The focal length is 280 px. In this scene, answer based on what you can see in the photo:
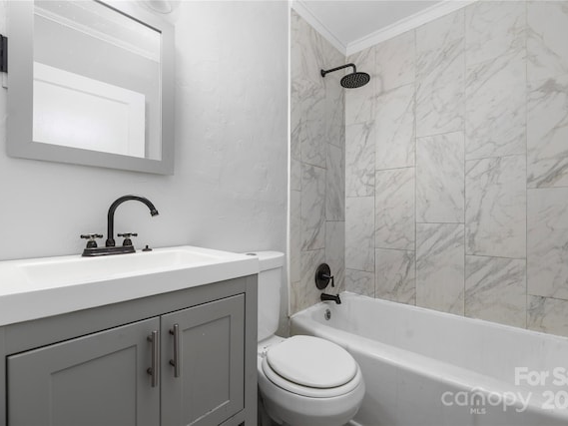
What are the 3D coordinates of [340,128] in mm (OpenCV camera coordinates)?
(473, -698, 2316)

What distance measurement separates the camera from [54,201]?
1.00 m

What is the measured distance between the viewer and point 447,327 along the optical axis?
1777 millimetres

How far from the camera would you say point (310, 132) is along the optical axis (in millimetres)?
2027

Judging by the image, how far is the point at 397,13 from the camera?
195 centimetres

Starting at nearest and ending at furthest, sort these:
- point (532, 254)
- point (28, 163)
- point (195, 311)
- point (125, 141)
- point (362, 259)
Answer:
point (195, 311), point (28, 163), point (125, 141), point (532, 254), point (362, 259)

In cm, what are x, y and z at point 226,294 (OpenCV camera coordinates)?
(-18, 25, 89)

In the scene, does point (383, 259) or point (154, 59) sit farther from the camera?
point (383, 259)

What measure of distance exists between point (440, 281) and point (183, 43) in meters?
2.03

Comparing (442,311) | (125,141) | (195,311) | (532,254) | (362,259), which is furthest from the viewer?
(362,259)

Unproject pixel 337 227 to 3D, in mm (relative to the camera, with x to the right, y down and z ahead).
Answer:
(439, 120, 2269)

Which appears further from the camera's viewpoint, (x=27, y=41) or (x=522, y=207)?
(x=522, y=207)

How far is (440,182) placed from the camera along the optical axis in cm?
186

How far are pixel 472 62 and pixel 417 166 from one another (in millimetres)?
711

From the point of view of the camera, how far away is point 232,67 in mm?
1536

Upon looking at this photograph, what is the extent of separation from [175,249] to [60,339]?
0.59 meters

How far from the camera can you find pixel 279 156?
1.81 meters

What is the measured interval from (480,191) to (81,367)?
2.03m

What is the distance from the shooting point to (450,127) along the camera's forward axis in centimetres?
182

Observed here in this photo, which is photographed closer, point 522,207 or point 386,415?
point 386,415

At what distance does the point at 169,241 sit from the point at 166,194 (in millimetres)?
211

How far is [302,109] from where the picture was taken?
1.96 metres

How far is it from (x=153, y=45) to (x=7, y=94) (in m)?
0.55
